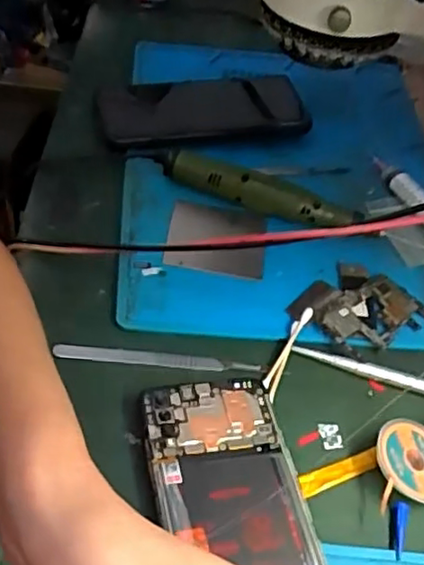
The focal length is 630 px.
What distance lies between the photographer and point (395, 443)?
329mm

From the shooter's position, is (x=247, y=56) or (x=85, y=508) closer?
(x=85, y=508)

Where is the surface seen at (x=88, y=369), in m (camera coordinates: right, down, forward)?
(-0.070, 0.050, 0.349)

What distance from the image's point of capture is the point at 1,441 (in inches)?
9.02

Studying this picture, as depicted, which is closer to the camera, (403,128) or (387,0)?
(387,0)

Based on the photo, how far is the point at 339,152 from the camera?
525mm

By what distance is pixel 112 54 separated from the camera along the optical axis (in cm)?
65.6

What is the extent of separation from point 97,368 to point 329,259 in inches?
7.09

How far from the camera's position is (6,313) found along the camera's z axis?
285mm

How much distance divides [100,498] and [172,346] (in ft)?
0.55

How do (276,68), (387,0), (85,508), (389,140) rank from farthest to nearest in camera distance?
(276,68)
(389,140)
(387,0)
(85,508)

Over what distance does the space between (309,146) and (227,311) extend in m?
0.19

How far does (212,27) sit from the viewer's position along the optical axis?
0.66m

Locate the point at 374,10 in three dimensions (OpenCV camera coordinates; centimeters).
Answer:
(8.6, -14.3, 36.7)

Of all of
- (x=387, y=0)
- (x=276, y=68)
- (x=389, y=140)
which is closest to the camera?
(x=387, y=0)

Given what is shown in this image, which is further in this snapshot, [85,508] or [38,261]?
[38,261]

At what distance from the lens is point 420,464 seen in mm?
328

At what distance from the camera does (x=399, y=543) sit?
0.998ft

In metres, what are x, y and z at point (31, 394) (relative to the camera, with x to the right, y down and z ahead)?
(-0.072, 0.045, 0.243)

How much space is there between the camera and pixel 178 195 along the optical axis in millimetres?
471

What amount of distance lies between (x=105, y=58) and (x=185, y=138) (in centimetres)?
20.5

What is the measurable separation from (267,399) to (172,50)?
1.322 ft

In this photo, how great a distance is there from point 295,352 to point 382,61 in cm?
37.6
